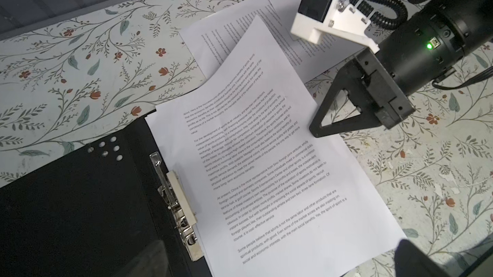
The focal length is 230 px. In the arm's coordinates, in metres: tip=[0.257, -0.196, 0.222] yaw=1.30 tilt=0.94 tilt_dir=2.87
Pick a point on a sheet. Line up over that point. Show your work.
Sheet: pixel (296, 219)
Going straight down, the gripper lands at: (276, 250)
Error right in the image: about 0.026 m
Error up in the image: about 0.033 m
Image right, in the arm's axes = (cos(yaw), sin(yaw)) = (cos(1.30), sin(1.30)) = (0.267, 0.964)
Image up, in the arm's axes = (-sin(yaw), cos(yaw)) = (-0.964, 0.267)
Move = error right * image right + error up * image up = 0.026 * (0.267, 0.964) + 0.033 * (-0.964, 0.267) = (-0.025, 0.034) m
New position = tip + move = (0.257, -0.196) + (-0.025, 0.034) = (0.232, -0.162) m
Distance to move = sqrt((-0.025)^2 + 0.034^2) = 0.042 m
Already lined up (within 0.02 m)? 0.042 >= 0.02, so no
